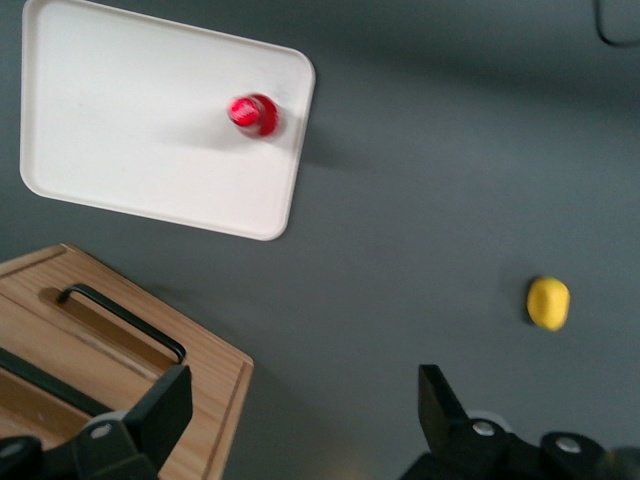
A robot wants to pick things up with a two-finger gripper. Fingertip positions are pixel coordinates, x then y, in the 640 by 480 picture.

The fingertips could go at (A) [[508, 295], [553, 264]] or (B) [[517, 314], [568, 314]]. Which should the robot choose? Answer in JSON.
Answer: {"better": "B", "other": "misses"}

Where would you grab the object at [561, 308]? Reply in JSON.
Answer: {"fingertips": [[522, 314], [566, 283]]}

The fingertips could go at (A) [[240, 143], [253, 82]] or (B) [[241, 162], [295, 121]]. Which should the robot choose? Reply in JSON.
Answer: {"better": "A", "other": "misses"}

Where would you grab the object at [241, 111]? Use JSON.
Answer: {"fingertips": [[243, 140], [267, 93]]}

